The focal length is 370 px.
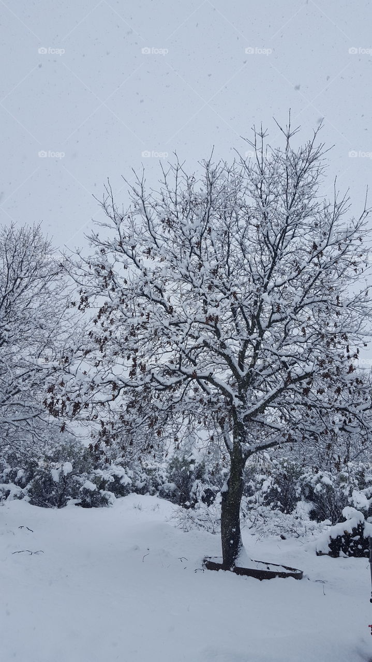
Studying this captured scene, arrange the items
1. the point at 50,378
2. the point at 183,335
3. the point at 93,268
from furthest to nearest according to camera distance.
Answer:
1. the point at 50,378
2. the point at 93,268
3. the point at 183,335

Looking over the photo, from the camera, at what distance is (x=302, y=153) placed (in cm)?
830

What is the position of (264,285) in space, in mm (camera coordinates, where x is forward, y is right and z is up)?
(7766, 1647, 959)

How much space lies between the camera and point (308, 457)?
9258 mm

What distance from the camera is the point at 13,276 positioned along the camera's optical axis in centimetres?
1138

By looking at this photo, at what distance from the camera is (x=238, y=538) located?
25.4 feet

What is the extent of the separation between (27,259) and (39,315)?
1.98 metres

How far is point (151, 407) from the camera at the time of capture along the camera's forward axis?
753cm

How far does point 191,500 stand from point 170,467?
3.49 meters

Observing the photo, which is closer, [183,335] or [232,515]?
[183,335]

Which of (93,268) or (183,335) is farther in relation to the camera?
(93,268)

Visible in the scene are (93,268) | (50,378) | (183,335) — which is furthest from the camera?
(50,378)

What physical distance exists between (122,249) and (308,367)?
14.2 ft

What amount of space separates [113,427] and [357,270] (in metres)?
5.88

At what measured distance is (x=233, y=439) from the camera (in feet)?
27.7

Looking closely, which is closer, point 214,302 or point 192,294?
point 214,302

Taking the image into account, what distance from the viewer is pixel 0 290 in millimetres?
11172

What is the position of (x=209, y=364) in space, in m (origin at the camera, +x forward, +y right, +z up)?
(8.78, 0.56, -0.80)

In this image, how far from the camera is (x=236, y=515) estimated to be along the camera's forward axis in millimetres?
7832

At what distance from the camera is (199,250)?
7773 millimetres

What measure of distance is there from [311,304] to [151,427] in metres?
4.05

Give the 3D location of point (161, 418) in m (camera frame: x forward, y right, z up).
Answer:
(8.39, -0.55, -1.98)

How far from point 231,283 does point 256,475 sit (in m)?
11.2
